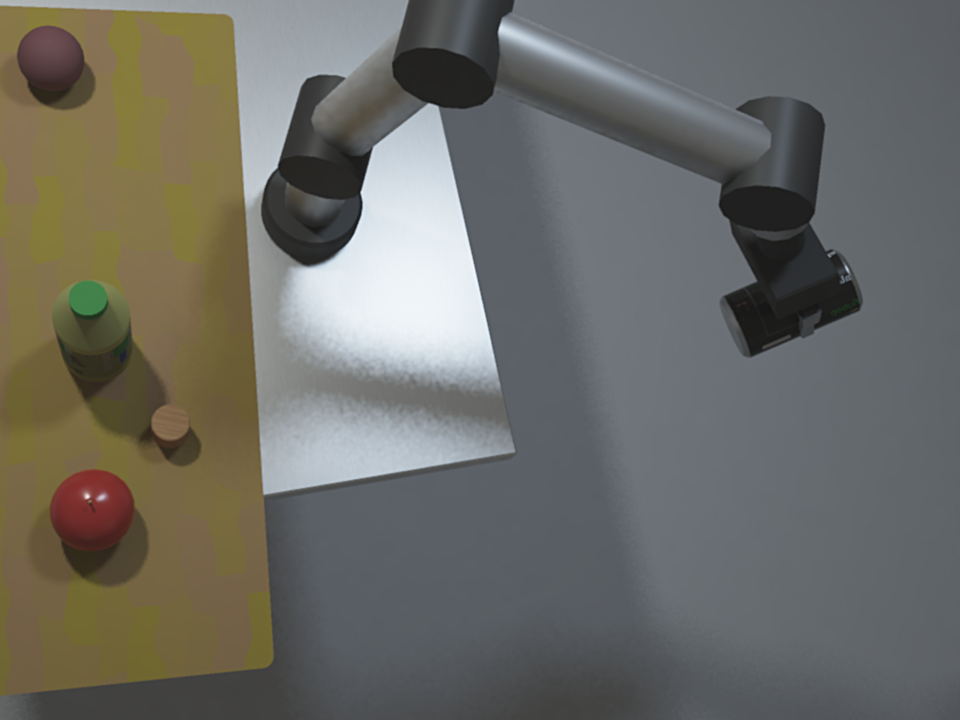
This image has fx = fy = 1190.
What's the distance between the ball at pixel (50, 58) and pixel (283, 193)? No need to be exact. Reply in plain English.
The Euclidean distance from the ball at pixel (50, 58) to pixel (283, 193) measures 25 centimetres.

What's the distance between the bottle at pixel (93, 330) and the cylinder at pixel (170, 426)? No need to be exact. Reply in plain English.
The Euclidean distance from the bottle at pixel (93, 330) to the cylinder at pixel (170, 426) measures 12 centimetres.

What's the distance between pixel (753, 348) and pixel (349, 202)? No need to be exact. Reply in plain English.
The Euclidean distance from pixel (753, 348) to pixel (349, 202) measures 42 centimetres.

